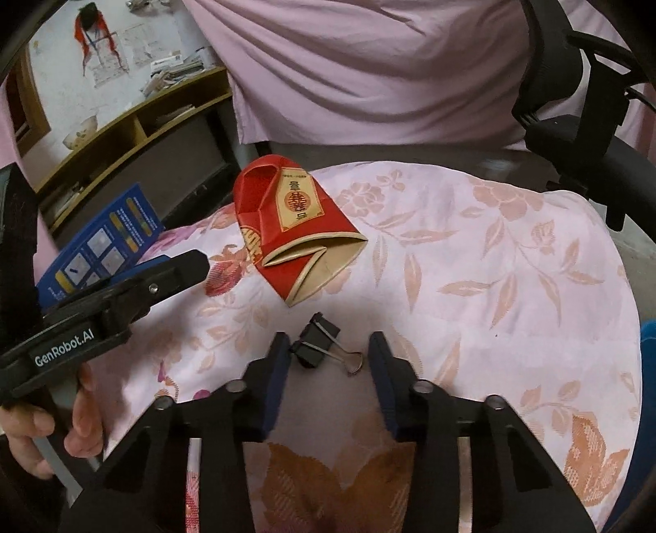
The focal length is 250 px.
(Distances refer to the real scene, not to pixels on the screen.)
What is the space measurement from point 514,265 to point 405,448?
0.364 ft

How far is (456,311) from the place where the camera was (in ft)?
0.379

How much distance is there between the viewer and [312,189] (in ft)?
0.552

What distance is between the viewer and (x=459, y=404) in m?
0.069

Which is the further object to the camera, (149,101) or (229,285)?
(149,101)

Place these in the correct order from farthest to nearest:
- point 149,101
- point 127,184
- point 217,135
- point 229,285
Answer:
point 217,135 → point 127,184 → point 149,101 → point 229,285

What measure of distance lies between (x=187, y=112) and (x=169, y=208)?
0.537 meters

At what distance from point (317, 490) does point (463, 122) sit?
92.1 centimetres

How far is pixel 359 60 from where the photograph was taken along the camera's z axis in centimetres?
60.0

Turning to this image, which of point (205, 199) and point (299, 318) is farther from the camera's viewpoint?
point (205, 199)

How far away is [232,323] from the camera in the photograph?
14.1 centimetres

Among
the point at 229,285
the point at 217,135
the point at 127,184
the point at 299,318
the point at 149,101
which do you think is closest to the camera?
the point at 299,318

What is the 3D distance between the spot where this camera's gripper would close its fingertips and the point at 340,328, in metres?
0.011

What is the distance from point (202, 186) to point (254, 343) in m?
1.316

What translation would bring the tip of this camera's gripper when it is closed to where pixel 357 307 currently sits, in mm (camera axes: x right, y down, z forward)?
(16, -18, 2)

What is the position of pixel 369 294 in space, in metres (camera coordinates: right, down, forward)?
(0.024, 0.012, 0.135)

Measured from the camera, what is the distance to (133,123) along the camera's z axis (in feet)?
1.758

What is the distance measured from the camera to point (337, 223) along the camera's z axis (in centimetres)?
14.9

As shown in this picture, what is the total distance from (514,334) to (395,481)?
0.287ft

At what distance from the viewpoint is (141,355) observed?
138 mm

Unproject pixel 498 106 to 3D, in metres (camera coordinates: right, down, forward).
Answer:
(0.541, -0.523, 0.516)

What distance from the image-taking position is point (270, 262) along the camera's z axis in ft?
0.475

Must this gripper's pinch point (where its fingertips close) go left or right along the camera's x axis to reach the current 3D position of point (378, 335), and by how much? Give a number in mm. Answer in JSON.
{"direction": "right", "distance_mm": 22}

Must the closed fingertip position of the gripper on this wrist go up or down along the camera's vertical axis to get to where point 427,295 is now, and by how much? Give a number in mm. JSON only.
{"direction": "up", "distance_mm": 25}

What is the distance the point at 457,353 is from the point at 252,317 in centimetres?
11.2

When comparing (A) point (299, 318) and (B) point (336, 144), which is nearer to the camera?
(A) point (299, 318)

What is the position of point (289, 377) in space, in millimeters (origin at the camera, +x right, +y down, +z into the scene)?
(-17, 50, 113)
